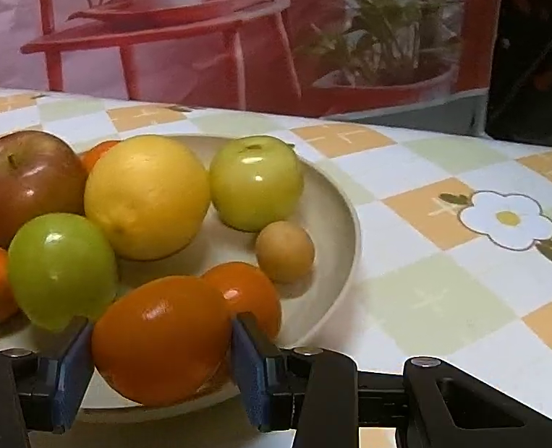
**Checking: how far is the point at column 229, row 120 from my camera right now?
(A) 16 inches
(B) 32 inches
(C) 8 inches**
A

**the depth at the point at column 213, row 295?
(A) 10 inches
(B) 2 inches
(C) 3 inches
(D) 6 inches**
D

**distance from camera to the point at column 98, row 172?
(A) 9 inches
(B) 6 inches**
A

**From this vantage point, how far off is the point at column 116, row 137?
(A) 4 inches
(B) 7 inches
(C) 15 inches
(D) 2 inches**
C

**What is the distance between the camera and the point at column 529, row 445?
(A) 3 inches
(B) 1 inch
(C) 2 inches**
A

